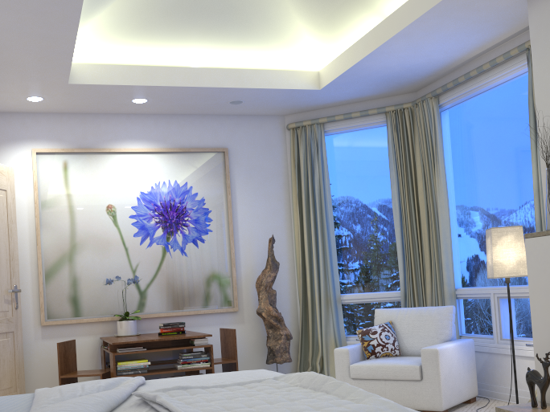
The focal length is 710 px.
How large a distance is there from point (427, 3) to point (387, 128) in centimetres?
193

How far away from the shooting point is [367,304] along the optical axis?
6.22m

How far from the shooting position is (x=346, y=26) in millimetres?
5384

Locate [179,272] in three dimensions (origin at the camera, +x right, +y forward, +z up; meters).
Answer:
(-0.83, 6.14, -0.58)

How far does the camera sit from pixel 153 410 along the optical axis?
2299 millimetres

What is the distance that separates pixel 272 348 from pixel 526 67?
2957mm

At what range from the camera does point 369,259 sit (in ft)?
20.7

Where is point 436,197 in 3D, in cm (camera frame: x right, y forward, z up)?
(130, 583, 7)

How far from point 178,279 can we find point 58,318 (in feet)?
3.46

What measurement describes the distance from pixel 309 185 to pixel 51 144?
225cm

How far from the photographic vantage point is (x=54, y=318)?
18.8ft

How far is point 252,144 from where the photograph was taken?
653cm

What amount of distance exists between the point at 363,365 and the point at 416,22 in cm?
230

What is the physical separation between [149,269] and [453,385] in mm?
2692

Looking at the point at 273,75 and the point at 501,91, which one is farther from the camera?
the point at 273,75

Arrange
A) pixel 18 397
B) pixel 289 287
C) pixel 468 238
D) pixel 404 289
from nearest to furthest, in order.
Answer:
pixel 18 397 < pixel 468 238 < pixel 404 289 < pixel 289 287

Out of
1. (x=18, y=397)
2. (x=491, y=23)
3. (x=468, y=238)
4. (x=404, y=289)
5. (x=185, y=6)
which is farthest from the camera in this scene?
(x=404, y=289)

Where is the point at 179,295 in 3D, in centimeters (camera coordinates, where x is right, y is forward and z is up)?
(-83, 611, -78)

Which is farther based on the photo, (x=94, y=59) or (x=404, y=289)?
(x=404, y=289)

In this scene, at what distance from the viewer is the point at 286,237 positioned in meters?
6.52

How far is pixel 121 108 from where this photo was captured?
6004 mm

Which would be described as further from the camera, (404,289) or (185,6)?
(404,289)

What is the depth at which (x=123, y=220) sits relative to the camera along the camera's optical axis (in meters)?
6.04
